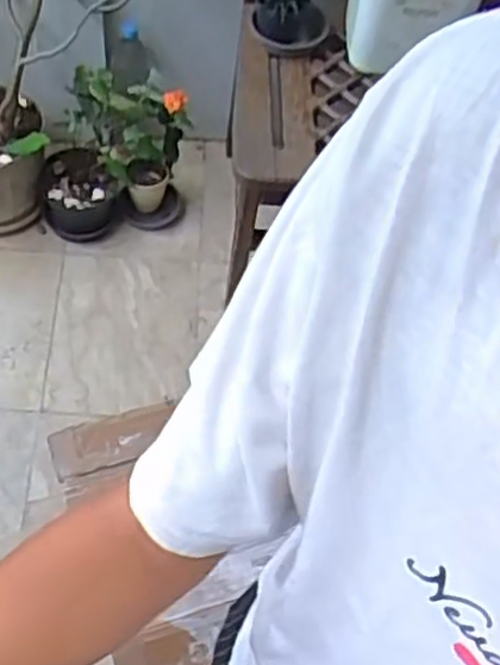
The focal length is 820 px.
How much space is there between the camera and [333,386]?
0.295 meters

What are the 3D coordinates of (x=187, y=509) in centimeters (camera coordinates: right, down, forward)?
(-2.9, 8.1, 37.1)

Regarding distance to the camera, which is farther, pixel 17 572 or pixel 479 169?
pixel 17 572

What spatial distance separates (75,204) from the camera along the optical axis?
1.766 metres

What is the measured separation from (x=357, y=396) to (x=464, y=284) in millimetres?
62

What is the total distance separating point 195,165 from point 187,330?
448 mm

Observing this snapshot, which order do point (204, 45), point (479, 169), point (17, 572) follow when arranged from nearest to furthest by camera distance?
point (479, 169) < point (17, 572) < point (204, 45)

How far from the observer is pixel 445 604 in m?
0.296

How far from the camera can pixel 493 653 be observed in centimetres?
28.6

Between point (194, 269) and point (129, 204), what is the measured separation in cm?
20.3

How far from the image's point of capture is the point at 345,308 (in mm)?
278

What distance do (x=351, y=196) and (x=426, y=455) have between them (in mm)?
87

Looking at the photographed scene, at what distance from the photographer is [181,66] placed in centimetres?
181.7

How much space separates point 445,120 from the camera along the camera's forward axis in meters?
0.243

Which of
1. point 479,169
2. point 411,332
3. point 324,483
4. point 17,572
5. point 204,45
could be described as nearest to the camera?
point 479,169

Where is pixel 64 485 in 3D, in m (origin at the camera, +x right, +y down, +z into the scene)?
(-0.351, 0.291, 1.525)

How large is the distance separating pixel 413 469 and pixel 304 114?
4.026ft

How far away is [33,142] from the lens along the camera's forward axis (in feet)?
5.451

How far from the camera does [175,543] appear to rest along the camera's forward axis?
0.388 meters

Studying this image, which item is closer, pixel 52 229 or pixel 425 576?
pixel 425 576

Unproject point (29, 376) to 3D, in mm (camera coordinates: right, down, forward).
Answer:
(-448, 89, 1642)

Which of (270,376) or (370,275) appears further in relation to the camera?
(270,376)

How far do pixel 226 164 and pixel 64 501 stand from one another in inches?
34.53
